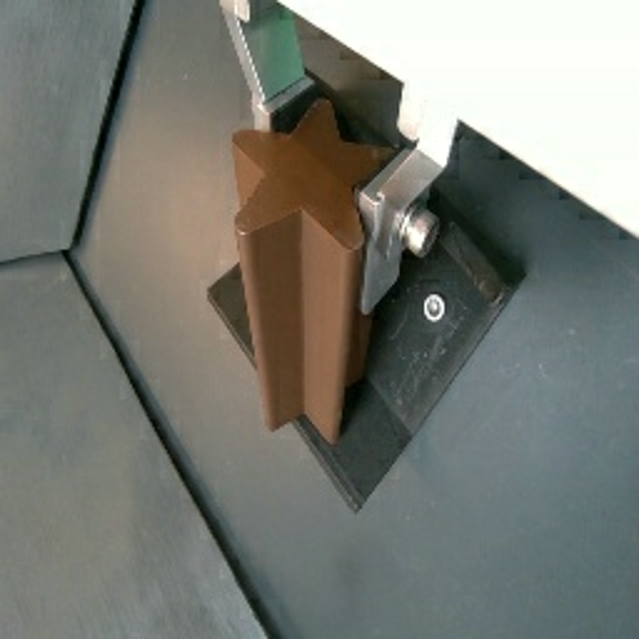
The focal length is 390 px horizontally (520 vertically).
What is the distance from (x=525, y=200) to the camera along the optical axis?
0.549 feet

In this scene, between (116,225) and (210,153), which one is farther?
(116,225)

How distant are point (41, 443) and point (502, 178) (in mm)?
340

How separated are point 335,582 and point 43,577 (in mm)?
201

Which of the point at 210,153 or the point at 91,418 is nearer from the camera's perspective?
the point at 210,153

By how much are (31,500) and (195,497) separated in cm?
11.8

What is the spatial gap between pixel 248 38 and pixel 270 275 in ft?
0.190

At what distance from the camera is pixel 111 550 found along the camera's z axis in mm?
270

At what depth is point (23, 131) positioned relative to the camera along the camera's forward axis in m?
0.305

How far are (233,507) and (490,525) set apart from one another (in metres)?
0.169

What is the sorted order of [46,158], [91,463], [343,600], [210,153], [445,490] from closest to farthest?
[445,490] → [343,600] → [210,153] → [91,463] → [46,158]

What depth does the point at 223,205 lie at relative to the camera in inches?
10.10

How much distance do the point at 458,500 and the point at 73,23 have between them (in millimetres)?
344

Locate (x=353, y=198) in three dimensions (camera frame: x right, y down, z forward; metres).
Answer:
(0.013, -0.028, 0.121)

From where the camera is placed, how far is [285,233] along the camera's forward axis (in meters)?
0.119

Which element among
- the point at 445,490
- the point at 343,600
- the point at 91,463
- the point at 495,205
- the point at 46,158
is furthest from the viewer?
the point at 46,158

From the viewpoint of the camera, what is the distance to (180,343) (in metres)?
0.290

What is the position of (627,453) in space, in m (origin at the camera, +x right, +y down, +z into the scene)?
(0.127, 0.040, 0.155)

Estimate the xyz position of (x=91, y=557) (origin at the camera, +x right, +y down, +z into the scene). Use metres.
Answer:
(-0.154, 0.125, 0.269)

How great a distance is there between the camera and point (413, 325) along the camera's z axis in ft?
0.622

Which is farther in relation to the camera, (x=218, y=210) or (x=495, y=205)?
(x=218, y=210)

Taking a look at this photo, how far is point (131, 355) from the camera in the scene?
32.4cm

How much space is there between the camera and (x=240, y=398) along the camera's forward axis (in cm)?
26.2
